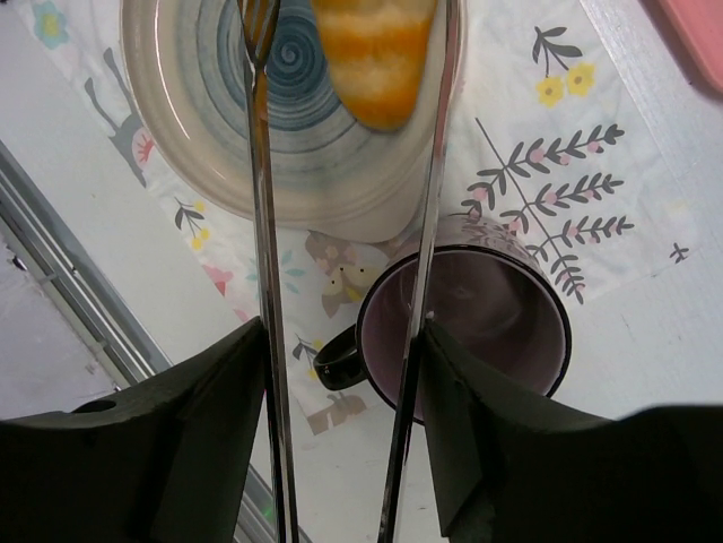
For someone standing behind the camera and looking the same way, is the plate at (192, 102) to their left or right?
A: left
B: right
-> A
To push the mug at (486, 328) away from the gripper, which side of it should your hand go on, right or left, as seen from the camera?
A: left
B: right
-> A
